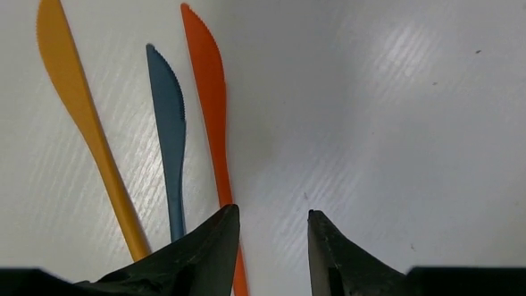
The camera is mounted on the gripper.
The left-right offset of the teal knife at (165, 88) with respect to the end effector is 5.1 centimeters left.
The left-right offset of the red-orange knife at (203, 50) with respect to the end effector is 3.3 centimeters left.
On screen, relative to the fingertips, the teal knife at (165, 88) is higher.
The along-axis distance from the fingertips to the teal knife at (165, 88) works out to 5.3 centimeters.
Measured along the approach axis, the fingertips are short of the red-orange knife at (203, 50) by 6.5 centimeters.
